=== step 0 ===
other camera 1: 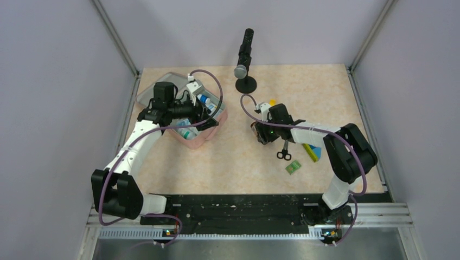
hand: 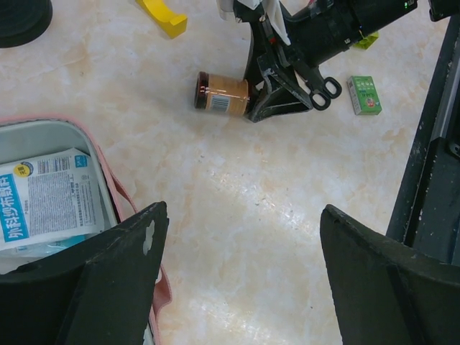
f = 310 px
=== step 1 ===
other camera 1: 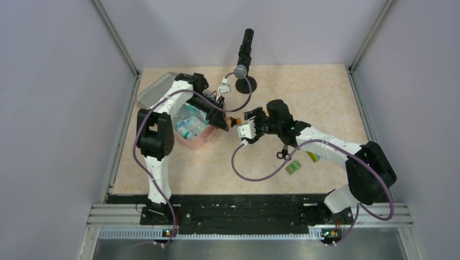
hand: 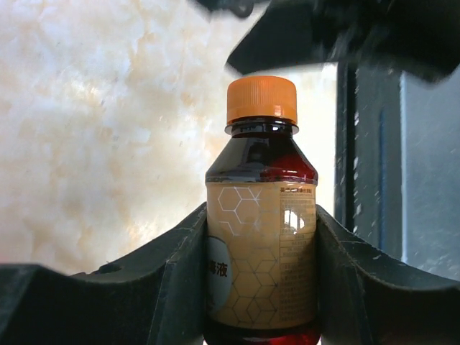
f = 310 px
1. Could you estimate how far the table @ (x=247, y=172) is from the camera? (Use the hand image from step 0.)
Roughly 38.9 centimeters from the viewpoint.
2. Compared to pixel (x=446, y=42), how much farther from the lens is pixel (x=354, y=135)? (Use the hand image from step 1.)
By about 27.7 centimeters.
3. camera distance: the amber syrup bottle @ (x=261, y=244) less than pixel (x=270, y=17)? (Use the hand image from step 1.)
yes
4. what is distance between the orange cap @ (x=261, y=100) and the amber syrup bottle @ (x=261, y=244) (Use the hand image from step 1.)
~5.1 centimeters
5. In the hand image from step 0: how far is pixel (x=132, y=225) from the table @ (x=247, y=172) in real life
Estimated: 28.3 centimeters.
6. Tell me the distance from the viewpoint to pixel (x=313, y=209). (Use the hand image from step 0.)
Roughly 39.6 centimeters.
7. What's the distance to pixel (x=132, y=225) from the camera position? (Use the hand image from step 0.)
Close to 11.3 centimeters.
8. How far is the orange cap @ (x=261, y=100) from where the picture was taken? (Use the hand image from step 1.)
Depth: 11.3 centimeters.
